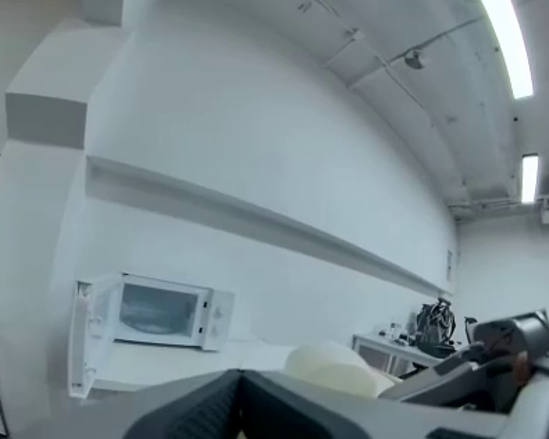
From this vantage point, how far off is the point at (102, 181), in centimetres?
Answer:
Its depth is about 85.7 centimetres.
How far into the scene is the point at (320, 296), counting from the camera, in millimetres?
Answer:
I'd say 1511 millimetres.
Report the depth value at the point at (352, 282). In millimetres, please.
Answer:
Roughly 1748 millimetres.
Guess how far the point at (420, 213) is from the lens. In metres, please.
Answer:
The camera is 2.528 metres from the point at (420, 213).
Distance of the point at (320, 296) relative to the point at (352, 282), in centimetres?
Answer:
Approximately 41.1 centimetres.
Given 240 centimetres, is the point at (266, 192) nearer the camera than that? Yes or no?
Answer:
yes
